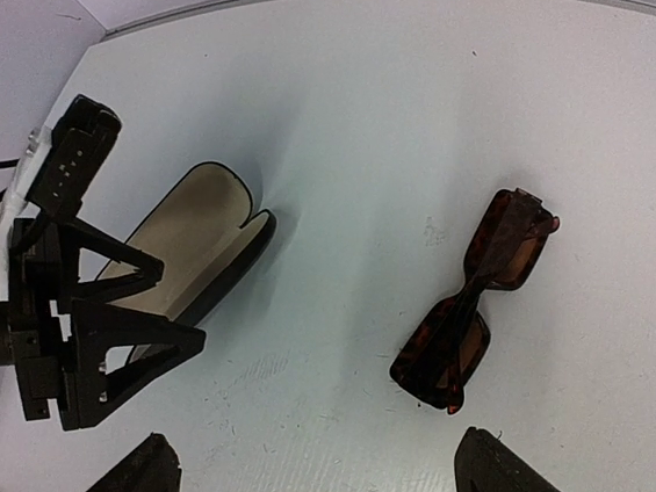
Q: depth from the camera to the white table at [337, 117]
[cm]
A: 32.3
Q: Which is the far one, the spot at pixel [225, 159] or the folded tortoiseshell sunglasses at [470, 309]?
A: spot at pixel [225, 159]
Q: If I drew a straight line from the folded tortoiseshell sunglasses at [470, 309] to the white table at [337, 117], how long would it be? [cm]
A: 19.3
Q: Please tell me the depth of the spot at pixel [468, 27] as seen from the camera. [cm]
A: 31.5
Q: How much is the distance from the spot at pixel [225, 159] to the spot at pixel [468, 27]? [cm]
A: 25.5
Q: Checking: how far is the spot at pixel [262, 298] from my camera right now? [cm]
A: 28.7
